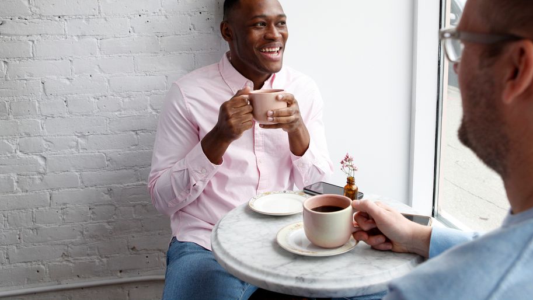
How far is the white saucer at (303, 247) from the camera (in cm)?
114.1
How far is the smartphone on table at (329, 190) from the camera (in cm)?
146.7
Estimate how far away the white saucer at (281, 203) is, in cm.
139.6
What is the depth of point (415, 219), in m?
1.19
